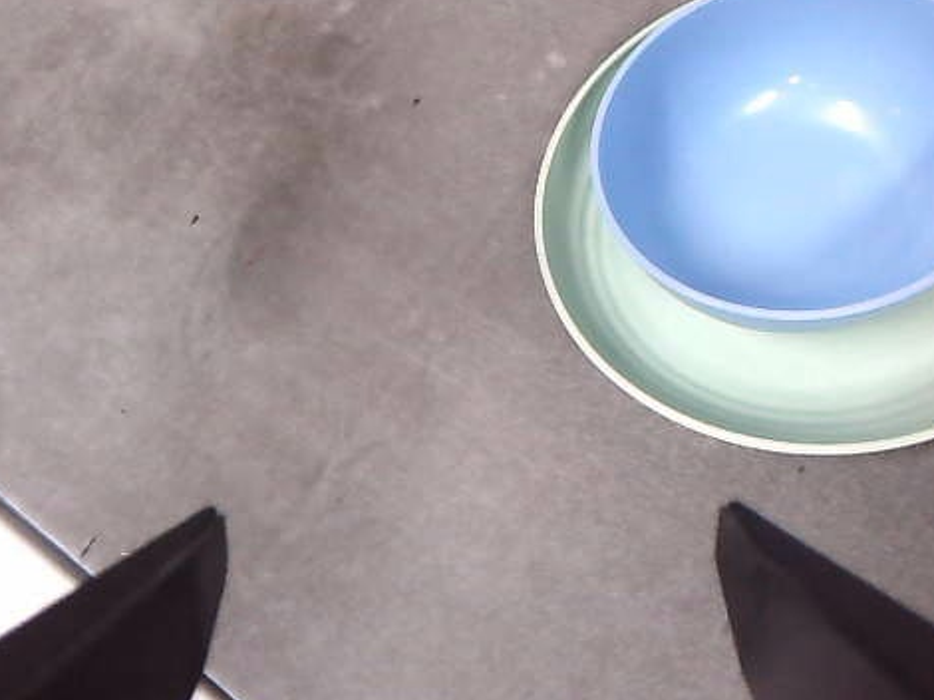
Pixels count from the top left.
What lateral offset separates the green plate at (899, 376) from the gripper's fingertips in inches?
5.8 in right

How would the gripper need to translate, in its own coordinates, for its tips to touch the blue bowl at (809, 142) in inches?
5.3 in right, 0.3 in up, 10.0 in forward

How far ahead of the fingertips, along the gripper's axis, is the green plate in inches?
7.0 in

